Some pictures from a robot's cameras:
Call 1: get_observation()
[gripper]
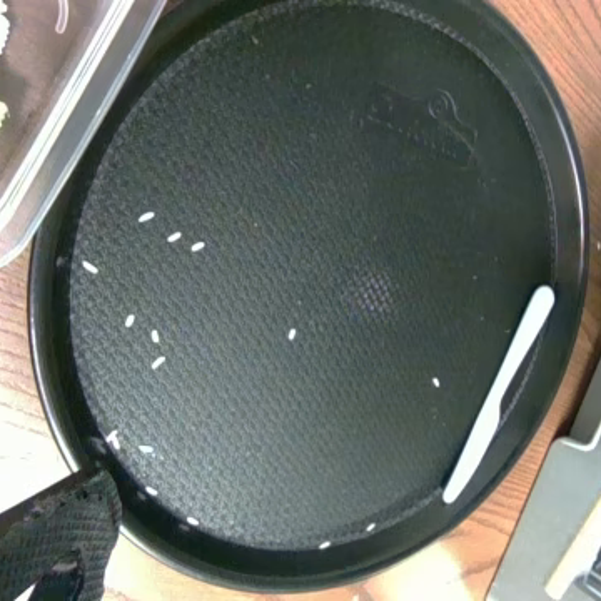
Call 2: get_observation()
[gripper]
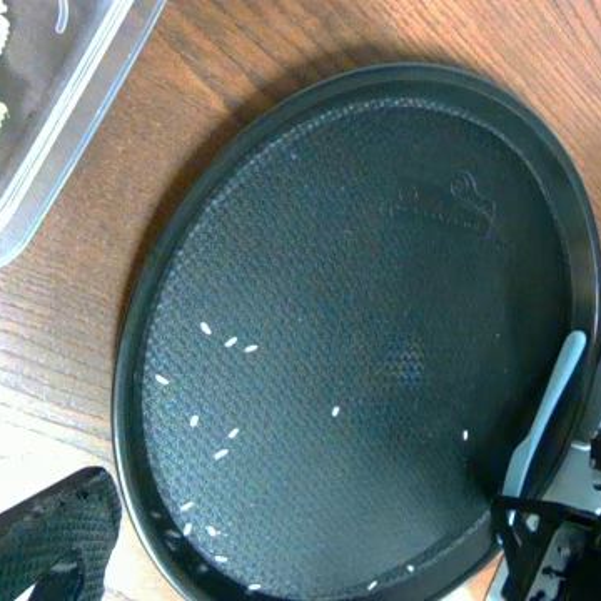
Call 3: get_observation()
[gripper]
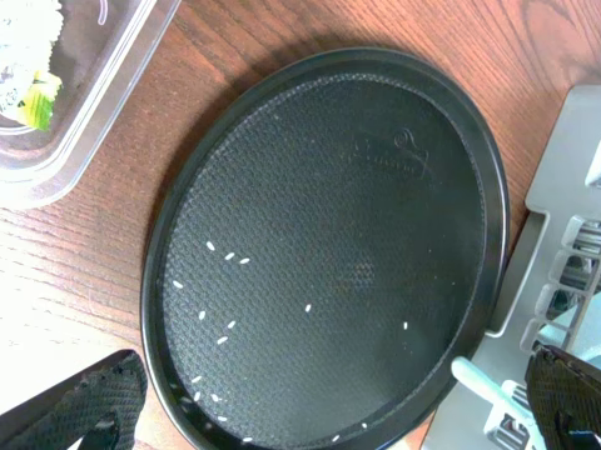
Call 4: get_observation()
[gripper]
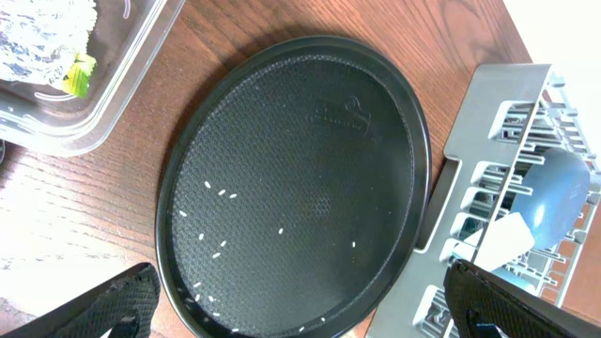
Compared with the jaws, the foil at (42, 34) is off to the left.
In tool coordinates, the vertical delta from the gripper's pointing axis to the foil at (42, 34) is 6.5 cm up.
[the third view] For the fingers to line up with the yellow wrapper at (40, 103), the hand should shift 13.5 cm left.
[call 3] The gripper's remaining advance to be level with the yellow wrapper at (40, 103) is 11.9 cm.
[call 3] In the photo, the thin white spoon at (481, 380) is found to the right of the gripper.
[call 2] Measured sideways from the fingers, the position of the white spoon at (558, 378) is 14.7 cm right.
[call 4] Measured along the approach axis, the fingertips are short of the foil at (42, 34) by 12.9 cm.
